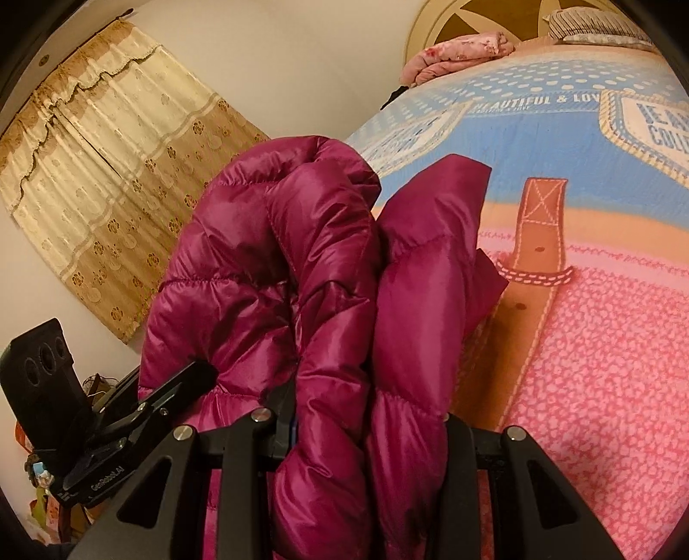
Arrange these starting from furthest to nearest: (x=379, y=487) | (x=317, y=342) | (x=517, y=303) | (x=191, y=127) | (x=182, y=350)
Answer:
(x=191, y=127) > (x=517, y=303) > (x=182, y=350) > (x=317, y=342) > (x=379, y=487)

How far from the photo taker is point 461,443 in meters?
0.063

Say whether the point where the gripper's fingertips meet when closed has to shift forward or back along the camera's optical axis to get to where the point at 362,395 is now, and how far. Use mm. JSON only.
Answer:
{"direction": "back", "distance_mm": 51}

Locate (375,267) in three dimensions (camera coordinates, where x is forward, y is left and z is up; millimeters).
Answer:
(96, -10, 10)

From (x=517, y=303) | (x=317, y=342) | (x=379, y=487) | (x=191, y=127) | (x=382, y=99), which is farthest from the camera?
(x=382, y=99)

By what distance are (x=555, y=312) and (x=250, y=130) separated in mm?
1790

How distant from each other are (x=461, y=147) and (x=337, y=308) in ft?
1.195

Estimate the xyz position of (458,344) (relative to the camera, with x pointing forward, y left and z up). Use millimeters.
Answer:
(72, -32, -14)

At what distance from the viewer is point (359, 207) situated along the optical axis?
99 millimetres

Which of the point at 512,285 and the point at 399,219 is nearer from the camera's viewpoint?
the point at 399,219

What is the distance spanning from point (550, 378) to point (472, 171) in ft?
0.406

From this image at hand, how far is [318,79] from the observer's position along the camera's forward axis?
1671 millimetres

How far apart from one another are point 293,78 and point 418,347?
7.674ft

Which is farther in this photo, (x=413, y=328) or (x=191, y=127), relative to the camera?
(x=191, y=127)

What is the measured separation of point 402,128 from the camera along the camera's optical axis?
1.677ft

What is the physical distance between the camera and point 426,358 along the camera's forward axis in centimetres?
7.1

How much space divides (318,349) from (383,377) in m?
0.023

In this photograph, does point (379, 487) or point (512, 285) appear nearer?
point (379, 487)

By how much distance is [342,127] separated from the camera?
75.23 inches

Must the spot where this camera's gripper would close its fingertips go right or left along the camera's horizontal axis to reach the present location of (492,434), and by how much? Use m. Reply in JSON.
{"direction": "right", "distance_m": 0.046}

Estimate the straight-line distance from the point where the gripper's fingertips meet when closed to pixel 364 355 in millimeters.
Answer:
48

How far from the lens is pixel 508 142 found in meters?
0.259

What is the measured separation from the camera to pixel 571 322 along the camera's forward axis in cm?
12.4

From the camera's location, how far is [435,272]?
7.7cm

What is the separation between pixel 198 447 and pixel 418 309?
8.0 cm

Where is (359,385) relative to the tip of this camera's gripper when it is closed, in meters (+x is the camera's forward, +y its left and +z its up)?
(-0.051, -0.003, 0.009)

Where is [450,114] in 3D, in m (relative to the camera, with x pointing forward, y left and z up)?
(0.408, -0.205, 0.363)
